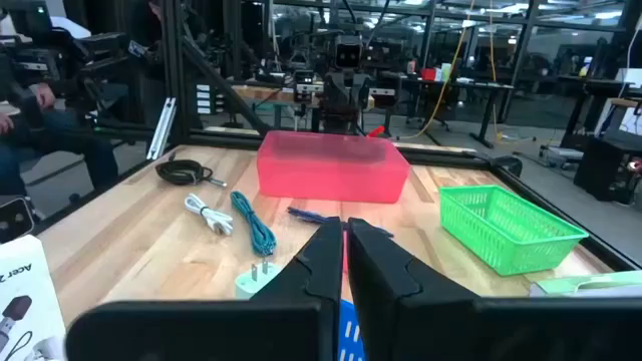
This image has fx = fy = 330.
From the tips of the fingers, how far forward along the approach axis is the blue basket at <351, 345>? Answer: 8.7 cm forward.
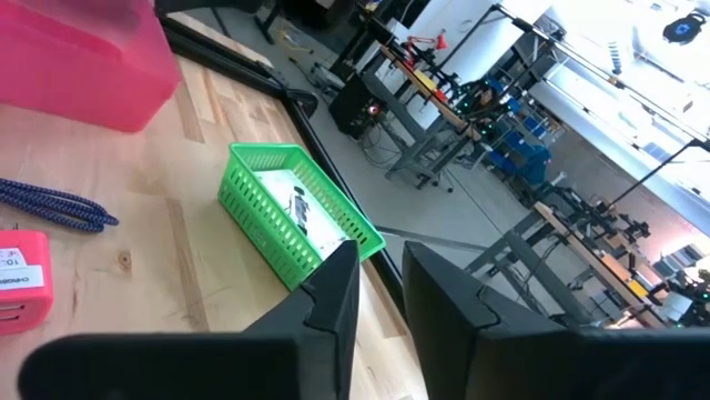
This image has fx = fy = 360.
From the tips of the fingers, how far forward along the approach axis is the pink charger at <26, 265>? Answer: 5.3 cm forward.
